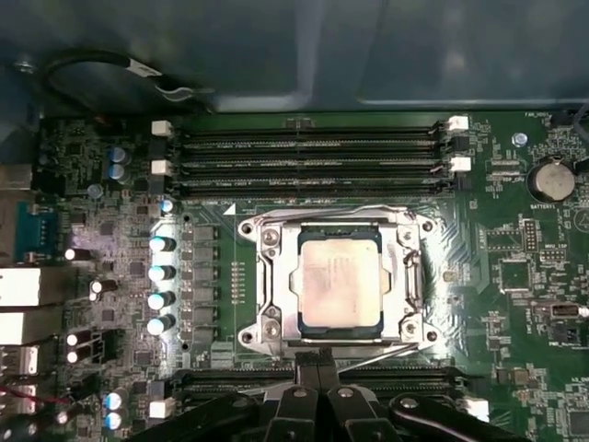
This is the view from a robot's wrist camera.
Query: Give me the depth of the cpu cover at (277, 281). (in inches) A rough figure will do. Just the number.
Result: 7
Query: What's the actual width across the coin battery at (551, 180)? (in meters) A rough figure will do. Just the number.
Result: 0.02
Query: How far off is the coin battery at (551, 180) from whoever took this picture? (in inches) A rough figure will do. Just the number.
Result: 7
